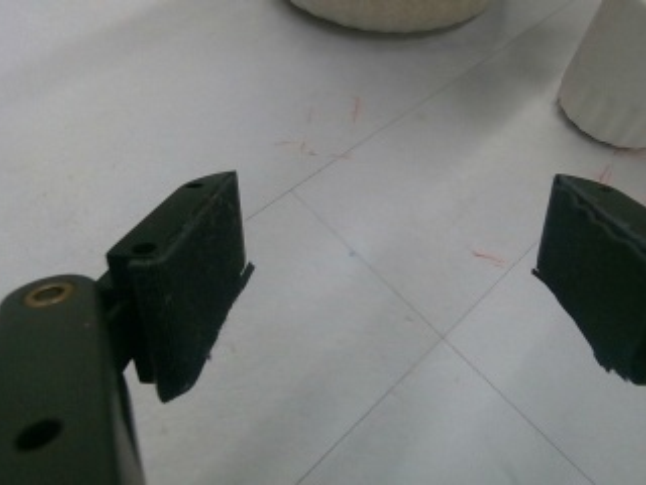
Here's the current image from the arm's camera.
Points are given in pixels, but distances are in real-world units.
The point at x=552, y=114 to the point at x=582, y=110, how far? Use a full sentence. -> From the point at x=552, y=114 to the point at x=582, y=110 it is 2.1 centimetres.
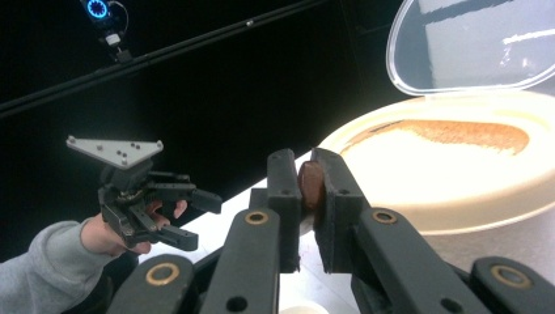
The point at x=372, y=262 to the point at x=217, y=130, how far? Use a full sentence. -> From the point at x=372, y=262 to the point at x=217, y=130 it is 122.3 centimetres.
